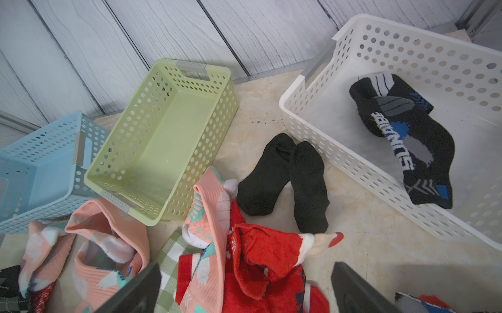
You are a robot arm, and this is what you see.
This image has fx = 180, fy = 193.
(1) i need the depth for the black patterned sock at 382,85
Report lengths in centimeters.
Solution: 30.1 centimeters
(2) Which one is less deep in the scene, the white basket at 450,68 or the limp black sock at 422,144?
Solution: the limp black sock
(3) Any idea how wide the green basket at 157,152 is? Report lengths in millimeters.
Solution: 292 millimeters
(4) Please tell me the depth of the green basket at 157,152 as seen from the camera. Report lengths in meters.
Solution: 0.411 meters
